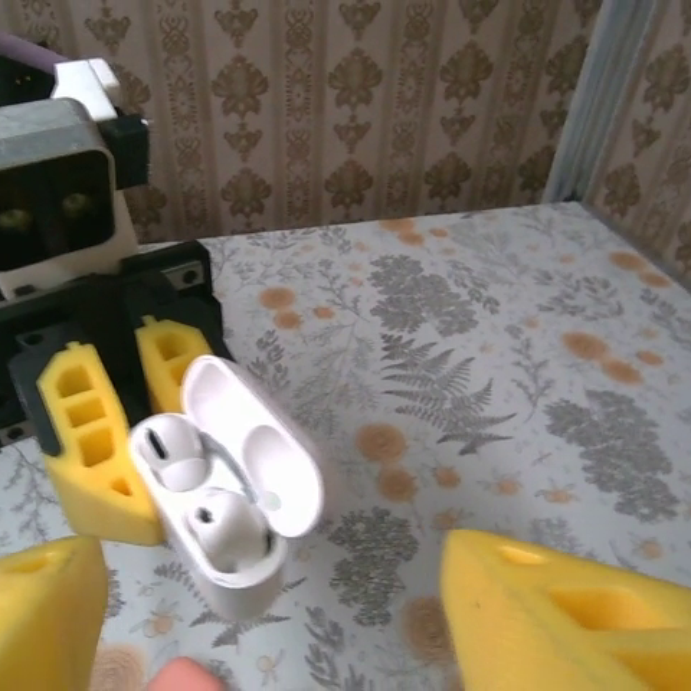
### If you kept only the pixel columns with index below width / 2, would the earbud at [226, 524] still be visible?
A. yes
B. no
A

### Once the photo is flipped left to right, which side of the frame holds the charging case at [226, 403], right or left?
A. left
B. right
B

